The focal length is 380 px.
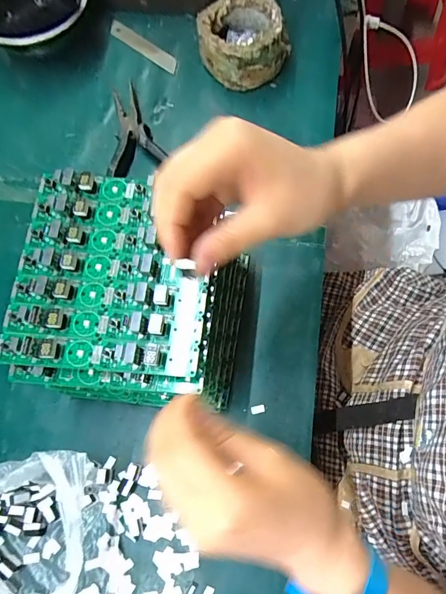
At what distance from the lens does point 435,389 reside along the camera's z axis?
9.83 inches

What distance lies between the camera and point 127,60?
490 mm

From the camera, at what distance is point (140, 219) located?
310 mm

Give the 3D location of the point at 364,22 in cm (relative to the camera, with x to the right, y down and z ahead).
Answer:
(20.2, -36.3, 57.2)

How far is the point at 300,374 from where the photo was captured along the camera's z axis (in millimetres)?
327

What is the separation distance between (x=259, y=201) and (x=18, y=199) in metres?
0.301

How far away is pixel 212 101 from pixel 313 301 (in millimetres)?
246

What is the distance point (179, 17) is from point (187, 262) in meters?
0.403

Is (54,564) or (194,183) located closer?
(194,183)

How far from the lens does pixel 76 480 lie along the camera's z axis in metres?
0.274

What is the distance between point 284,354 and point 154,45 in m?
0.376

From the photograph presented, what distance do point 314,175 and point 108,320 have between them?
166 mm

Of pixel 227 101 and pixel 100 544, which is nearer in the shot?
pixel 100 544

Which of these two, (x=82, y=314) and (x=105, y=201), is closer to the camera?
(x=82, y=314)

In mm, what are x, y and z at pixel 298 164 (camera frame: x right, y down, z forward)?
(46, -71, 228)

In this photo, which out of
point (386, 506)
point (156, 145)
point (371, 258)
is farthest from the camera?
point (371, 258)

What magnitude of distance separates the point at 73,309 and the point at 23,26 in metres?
0.340

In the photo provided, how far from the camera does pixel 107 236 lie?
0.311 meters

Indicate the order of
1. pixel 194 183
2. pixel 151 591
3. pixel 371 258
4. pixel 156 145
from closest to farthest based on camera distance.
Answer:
pixel 194 183
pixel 151 591
pixel 156 145
pixel 371 258

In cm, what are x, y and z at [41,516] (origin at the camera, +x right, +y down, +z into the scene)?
(-14.2, 17.8, 30.2)

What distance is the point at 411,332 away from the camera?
37.7cm

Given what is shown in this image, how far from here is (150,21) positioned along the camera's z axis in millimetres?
511

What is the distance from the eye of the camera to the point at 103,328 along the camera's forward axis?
28.1cm
